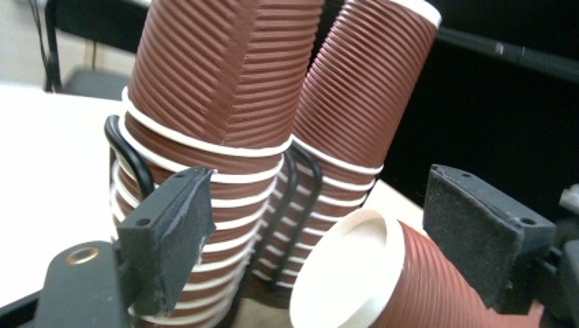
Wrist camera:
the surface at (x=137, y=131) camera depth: 129 millimeters
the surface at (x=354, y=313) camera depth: 99 millimeters
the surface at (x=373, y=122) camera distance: 200 millimeters
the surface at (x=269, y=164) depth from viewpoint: 150 millimeters
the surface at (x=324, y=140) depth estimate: 201 millimeters
